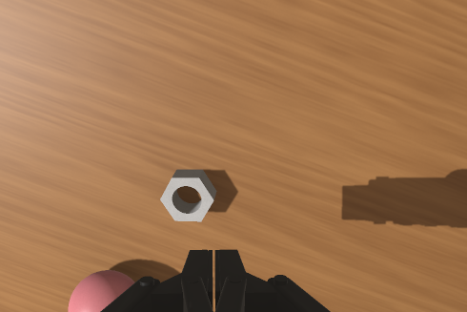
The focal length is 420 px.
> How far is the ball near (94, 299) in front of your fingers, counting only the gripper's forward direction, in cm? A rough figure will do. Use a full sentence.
Moving straight along its axis, the tool tip reaches the level of the ball near (94, 299) after 5 centimetres.
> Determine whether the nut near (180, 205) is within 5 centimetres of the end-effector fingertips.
no
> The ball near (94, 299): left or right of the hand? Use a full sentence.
For alignment with the ball near (94, 299), the direction of travel is left.
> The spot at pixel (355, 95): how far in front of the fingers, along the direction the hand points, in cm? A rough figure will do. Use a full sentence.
The along-axis distance from the fingertips to the spot at pixel (355, 95) works out to 6 centimetres.
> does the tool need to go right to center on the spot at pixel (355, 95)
yes
